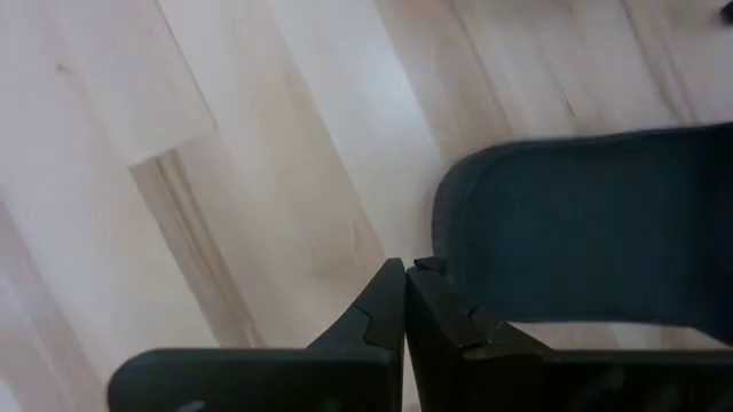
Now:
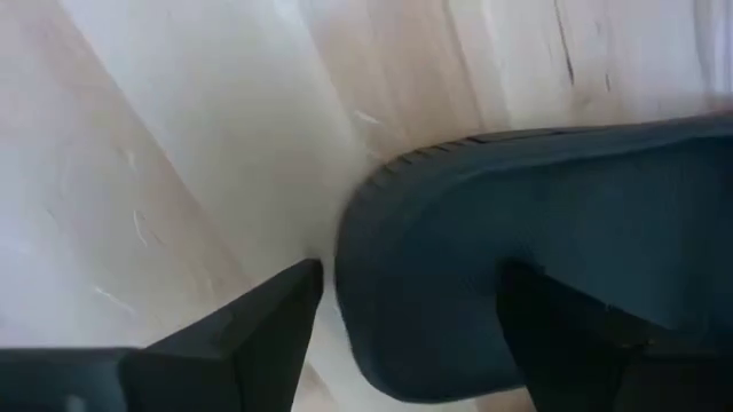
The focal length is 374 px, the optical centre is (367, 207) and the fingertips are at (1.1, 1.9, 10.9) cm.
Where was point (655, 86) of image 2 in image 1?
[632, 116]
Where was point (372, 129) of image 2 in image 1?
[445, 142]
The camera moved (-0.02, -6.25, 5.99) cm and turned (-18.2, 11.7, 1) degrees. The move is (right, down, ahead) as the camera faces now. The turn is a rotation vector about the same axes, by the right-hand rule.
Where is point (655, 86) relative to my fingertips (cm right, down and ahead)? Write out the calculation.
Same point in image 1: (632, 116)
Lens distortion: small
Corrected for the turn = (632, 116) rotated by (18.2, -11.7, -1) degrees = (554, -9)
Disparity in x = 554 - 655 = -101 px
Pixels from centre = 554 - 367 = 187 px
Depth = (focal length · move right - pixels from centre · move ahead) / disparity = (374 · (-0.02) - 187 · 5.99) / (-101) = (-7.48 - 1120.13) / (-101) = -1127.61 / (-101) = 11.2 cm
Right of the camera = (x - centre x) · depth / focal length = (655 - 367) · 11.2 / 374 = 8.6 cm
Down from the camera = (y - centre y) · depth / focal length = (86 - 207) · 11.2 / 374 = -3.6 cm
Offset = (right, down, depth) - fingertips = (8.6, -3.6, 11.2) - (1.1, 1.9, 10.9) = (7.5, -5.5, 0.3) cm
Would the fingertips close on that exact spot? no
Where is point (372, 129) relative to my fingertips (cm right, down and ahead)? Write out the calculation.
Same point in image 1: (445, 142)
Lens distortion: small
Corrected for the turn = (445, 142) rotated by (18.2, -11.7, -1) degrees = (369, 10)
Disparity in y = 10 - 129 = -119 px
Pixels from centre = 10 - 207 = -197 px
Depth = (focal length · move down - pixels from centre · move ahead) / disparity = (374 · (-6.25) - (-197) · 5.99) / (-119) = (-2337.5 - (-1180.03)) / (-119) = -1157.47 / (-119) = 9.7 cm
Right of the camera = (x - centre x) · depth / focal length = (372 - 367) · 9.7 / 374 = 0.1 cm
Down from the camera = (y - centre y) · depth / focal length = (129 - 207) · 9.7 / 374 = -2.0 cm
Offset = (right, down, depth) - fingertips = (0.1, -2.0, 9.7) - (1.1, 1.9, 10.9) = (-1.0, -3.9, -1.2) cm
Would the fingertips close on that exact spot? no
